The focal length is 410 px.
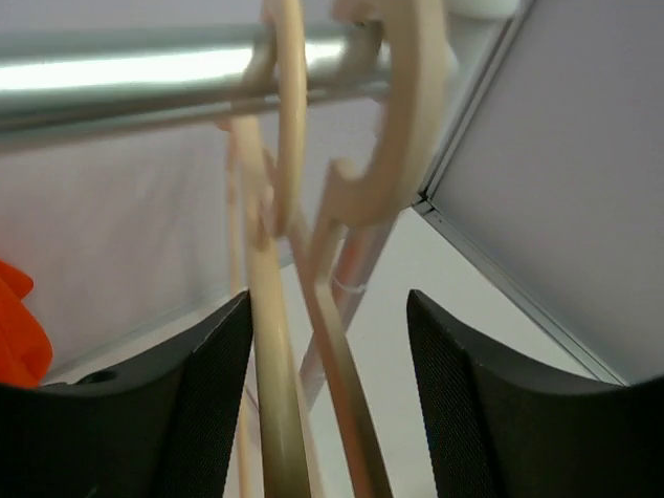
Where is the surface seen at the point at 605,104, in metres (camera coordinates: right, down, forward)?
(0.405, -0.213, 0.597)

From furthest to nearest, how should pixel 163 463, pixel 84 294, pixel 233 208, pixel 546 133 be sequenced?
pixel 546 133 > pixel 233 208 > pixel 84 294 > pixel 163 463

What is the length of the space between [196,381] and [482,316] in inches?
27.45

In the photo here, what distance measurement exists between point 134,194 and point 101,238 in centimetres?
6.1

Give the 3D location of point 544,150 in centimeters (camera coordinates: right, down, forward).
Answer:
(36.3, -16.9, 69.5)

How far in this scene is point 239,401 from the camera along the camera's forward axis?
0.421 ft

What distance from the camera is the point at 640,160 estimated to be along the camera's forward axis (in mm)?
590

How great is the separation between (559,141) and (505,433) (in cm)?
72.3

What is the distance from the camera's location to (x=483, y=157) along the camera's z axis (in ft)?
2.594

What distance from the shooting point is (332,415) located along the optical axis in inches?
21.64

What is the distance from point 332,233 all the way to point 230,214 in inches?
16.49

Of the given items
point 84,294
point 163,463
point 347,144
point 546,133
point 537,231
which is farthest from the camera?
point 537,231

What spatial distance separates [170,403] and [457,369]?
0.203ft

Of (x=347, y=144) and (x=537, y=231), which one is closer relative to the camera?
(x=347, y=144)

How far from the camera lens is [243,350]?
5.27 inches

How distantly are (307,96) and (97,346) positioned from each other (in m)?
0.557

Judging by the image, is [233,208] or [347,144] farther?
[347,144]

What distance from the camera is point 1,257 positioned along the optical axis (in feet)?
1.188

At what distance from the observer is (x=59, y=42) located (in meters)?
0.075

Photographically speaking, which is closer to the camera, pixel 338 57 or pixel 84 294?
pixel 338 57

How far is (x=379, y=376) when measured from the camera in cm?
60.1

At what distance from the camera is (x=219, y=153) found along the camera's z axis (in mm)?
447

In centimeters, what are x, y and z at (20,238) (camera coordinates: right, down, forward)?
(-27.7, -0.9, 36.2)
